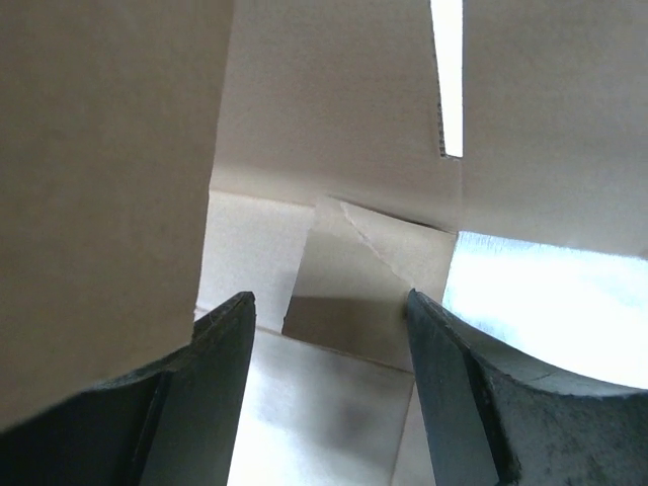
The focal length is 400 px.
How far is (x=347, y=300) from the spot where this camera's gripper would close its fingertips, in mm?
16

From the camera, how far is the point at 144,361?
0.078m

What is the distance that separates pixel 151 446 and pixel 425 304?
8.5cm

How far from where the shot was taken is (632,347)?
13.4 cm

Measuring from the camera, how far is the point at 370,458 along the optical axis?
15.3 cm

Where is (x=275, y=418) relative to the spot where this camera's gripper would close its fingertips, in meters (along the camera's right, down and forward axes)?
(-0.022, 0.054, 0.018)

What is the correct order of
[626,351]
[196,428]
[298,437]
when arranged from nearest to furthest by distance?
[196,428] < [626,351] < [298,437]

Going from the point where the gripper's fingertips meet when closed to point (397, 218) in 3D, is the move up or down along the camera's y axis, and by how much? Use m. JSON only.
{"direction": "up", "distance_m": 0.031}

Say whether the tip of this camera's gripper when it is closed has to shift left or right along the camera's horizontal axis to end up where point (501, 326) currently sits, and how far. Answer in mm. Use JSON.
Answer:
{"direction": "right", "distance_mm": 65}

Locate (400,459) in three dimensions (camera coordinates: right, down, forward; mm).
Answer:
(26, 80, 151)

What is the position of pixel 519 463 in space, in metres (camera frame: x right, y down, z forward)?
(0.030, 0.034, 0.063)

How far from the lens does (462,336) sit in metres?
0.095

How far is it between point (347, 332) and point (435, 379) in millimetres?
60

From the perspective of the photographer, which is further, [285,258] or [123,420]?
[285,258]

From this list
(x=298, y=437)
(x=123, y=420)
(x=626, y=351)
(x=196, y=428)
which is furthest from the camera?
(x=298, y=437)

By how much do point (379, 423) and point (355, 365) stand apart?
2.4cm

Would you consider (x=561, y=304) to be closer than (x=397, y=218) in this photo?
Yes

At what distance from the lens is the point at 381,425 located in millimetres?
154

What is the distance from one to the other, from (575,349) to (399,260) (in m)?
0.070

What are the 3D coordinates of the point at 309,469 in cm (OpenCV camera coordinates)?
(-0.9, 8.9, 16.0)

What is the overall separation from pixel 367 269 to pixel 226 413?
3.07 inches

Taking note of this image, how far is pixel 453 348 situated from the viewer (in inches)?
3.57

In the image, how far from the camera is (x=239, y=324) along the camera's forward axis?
124 millimetres

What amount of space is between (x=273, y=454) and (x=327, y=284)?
0.244 ft

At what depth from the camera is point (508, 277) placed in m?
0.151

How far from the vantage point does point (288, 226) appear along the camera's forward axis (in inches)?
7.21

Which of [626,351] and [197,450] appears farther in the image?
[626,351]
